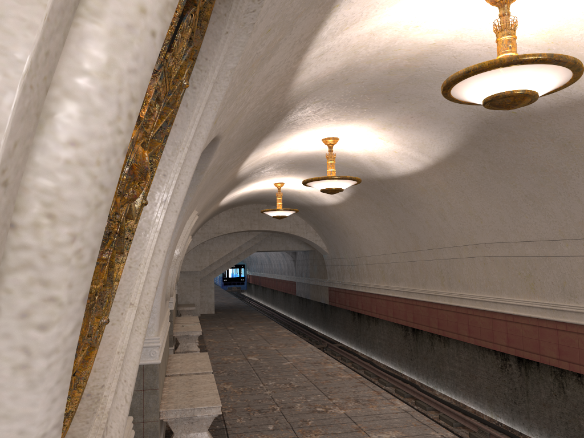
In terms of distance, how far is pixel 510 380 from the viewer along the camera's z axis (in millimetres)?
8631

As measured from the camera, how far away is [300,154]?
9.81m

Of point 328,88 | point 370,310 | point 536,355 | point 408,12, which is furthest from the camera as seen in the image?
point 370,310

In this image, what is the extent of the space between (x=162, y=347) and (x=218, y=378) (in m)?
3.11

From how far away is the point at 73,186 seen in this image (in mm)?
283

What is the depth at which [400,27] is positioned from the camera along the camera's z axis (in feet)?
14.3

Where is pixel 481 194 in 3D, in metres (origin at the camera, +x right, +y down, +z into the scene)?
(3.08, -0.40, 8.21)

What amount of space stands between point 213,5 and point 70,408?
0.82 meters

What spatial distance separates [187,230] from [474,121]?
4.00 metres

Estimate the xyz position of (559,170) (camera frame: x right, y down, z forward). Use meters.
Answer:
(3.40, -0.62, 6.44)

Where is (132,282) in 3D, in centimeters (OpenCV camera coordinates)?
(-38, 15, 120)

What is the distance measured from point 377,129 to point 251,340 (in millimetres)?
6851

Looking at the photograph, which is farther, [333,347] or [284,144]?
[333,347]

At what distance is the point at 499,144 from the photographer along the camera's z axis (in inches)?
271

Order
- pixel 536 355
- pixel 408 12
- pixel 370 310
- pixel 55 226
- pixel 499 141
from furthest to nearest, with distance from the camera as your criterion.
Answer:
1. pixel 370 310
2. pixel 536 355
3. pixel 499 141
4. pixel 408 12
5. pixel 55 226

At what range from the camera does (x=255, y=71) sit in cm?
290

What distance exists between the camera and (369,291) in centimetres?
1482

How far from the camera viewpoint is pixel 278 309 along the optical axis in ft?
98.3

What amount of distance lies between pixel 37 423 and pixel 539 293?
27.8 feet

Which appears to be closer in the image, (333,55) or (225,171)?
(333,55)

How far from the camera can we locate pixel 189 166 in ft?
4.37

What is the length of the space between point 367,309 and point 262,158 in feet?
25.4

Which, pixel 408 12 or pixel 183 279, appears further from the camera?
pixel 183 279
